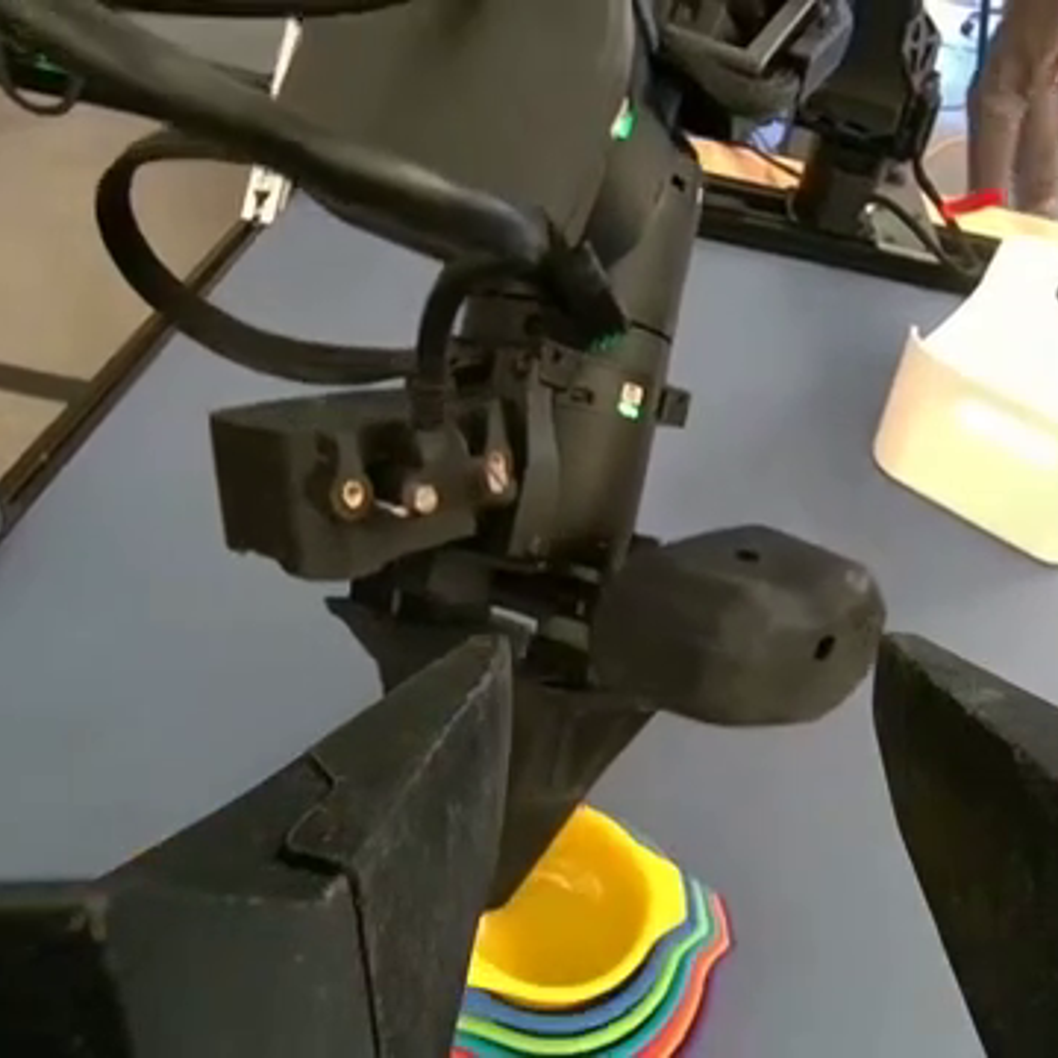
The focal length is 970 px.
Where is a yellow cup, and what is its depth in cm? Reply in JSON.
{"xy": [568, 938], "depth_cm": 28.5}
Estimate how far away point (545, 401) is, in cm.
22.6
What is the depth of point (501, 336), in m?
0.23
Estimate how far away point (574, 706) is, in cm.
23.4
